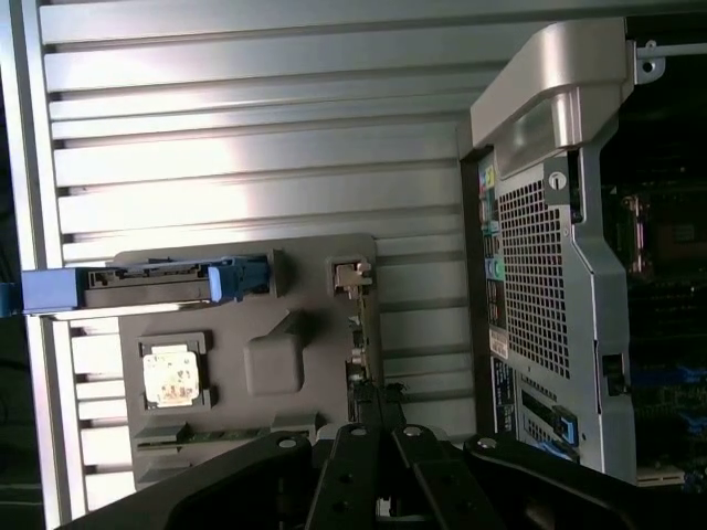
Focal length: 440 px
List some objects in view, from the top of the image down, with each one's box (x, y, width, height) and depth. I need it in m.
1. silver computer case: [458, 19, 178, 464], 0.246 m
2. blue and black bracket: [0, 252, 278, 65], 0.206 m
3. metal connector part: [334, 261, 38, 38], 0.244 m
4. blue and black bracket: [553, 405, 26, 42], 0.236 m

